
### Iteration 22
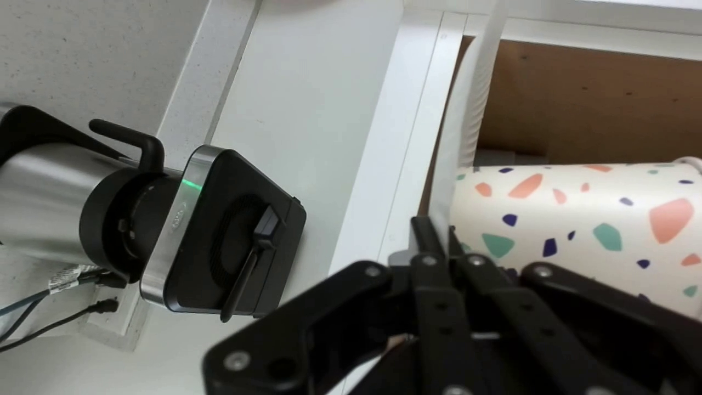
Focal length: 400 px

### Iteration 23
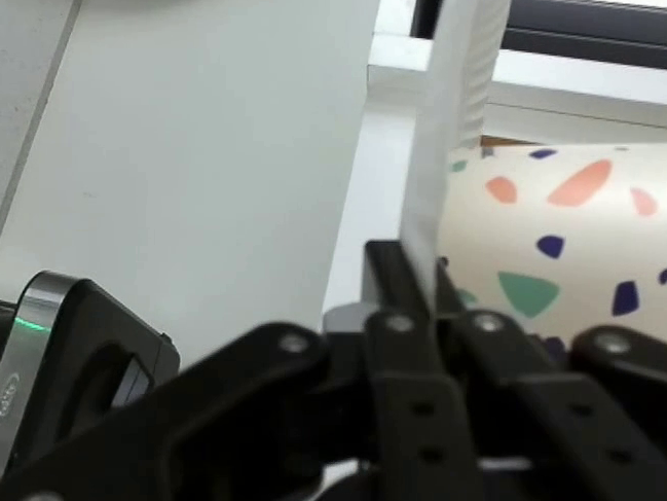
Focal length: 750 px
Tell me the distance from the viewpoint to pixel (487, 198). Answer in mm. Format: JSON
{"result_mm": 179}
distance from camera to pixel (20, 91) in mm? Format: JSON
{"result_mm": 811}
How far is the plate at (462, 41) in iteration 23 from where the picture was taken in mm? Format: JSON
{"result_mm": 165}
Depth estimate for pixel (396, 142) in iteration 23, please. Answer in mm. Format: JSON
{"result_mm": 401}
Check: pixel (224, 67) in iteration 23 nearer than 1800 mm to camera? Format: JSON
{"result": true}
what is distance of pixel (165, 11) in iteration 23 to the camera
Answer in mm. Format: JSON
{"result_mm": 846}
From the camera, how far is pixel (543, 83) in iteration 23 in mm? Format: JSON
{"result_mm": 379}
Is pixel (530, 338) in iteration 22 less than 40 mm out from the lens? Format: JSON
{"result": false}
